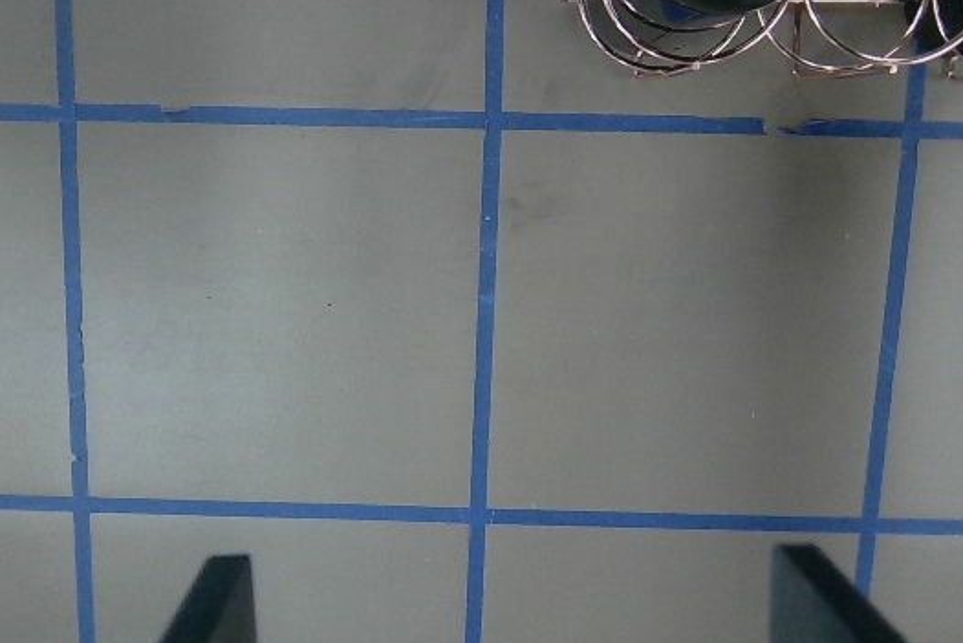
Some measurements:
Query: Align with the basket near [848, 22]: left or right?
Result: Right
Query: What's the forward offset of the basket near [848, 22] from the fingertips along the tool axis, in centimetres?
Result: 32.5 cm
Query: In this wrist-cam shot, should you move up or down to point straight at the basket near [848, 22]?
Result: Up
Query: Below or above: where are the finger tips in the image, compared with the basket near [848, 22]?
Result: Below
